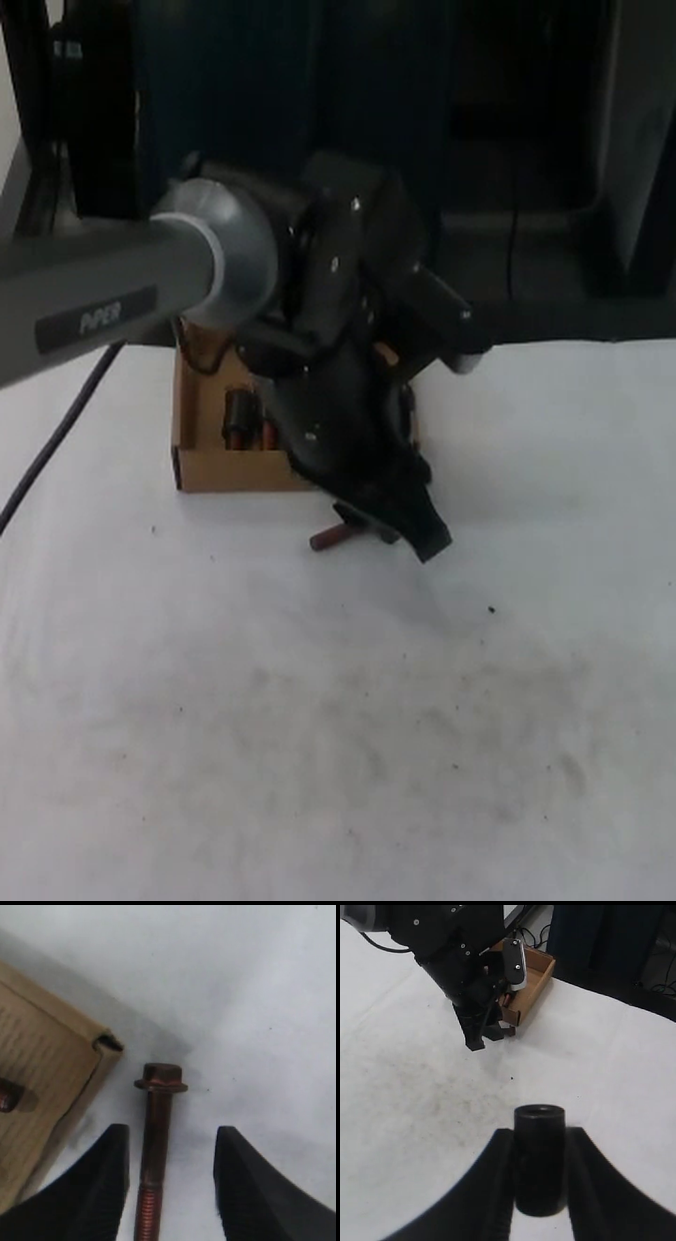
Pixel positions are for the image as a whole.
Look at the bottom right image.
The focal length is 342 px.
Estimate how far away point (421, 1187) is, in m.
0.442
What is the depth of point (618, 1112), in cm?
52.6
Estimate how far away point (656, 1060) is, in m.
0.588
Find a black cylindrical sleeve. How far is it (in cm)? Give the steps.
Location: (538, 1167)
Opposite edges: (538, 1104), (540, 1216)
Apparent span = sqrt((540 - 538)^2 + (1216 - 1104)^2) = 112 px
True span: about 3.6 cm
Distance from the camera = focal length * true span / apparent span = 342 * 3.6 / 112 = 11.0 cm
